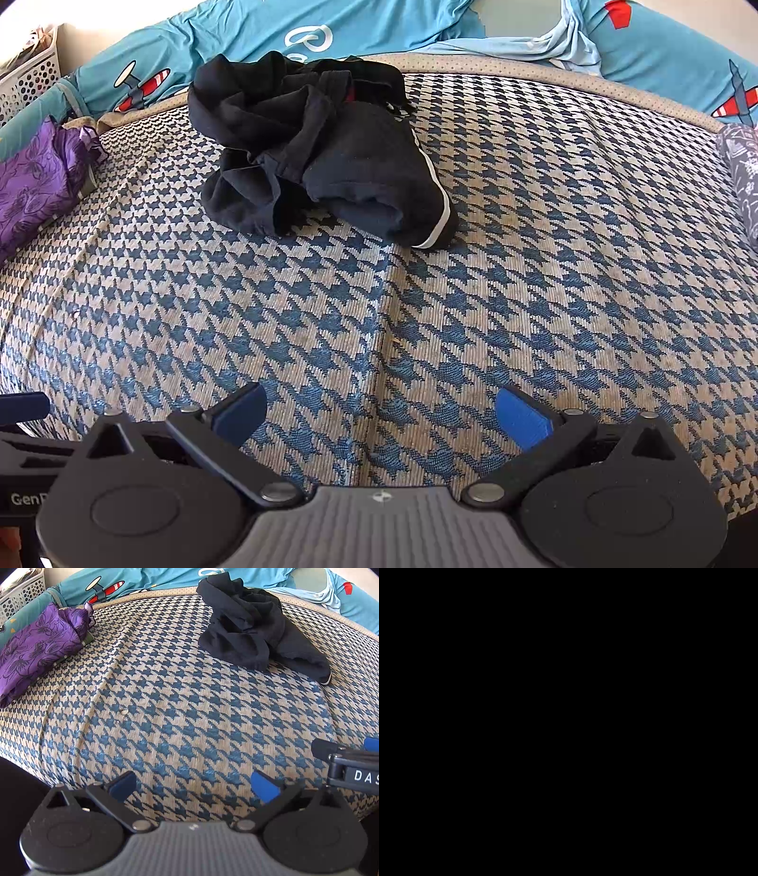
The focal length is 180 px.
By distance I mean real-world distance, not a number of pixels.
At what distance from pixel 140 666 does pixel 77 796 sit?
216 mm

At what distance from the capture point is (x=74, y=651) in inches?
10.46

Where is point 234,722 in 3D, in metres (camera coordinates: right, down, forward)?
(0.044, -0.009, 0.187)

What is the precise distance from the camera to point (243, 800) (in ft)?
0.519

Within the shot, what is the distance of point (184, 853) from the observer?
4.6cm

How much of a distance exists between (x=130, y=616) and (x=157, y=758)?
0.355 m

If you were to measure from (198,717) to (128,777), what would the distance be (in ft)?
0.327

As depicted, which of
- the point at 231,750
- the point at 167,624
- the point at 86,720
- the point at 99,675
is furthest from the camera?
the point at 167,624

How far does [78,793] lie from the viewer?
0.078 meters

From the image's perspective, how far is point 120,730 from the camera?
0.627ft

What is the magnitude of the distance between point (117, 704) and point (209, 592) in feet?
0.642

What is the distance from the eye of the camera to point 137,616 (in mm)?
328

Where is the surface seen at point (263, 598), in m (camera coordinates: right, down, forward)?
(0.114, -0.218, 0.211)

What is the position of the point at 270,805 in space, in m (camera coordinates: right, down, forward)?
(0.035, 0.034, 0.070)

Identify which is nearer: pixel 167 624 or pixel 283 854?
pixel 283 854

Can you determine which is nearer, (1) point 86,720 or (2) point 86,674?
(1) point 86,720

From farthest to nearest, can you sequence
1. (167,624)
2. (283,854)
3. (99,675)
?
(167,624), (99,675), (283,854)

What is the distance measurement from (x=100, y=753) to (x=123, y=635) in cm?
24.1

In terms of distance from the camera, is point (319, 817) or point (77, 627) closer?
point (319, 817)

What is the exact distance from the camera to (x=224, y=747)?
17.5 cm

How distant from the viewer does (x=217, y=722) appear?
0.189 meters

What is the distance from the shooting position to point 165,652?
10.22 inches

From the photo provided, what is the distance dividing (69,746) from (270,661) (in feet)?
1.026
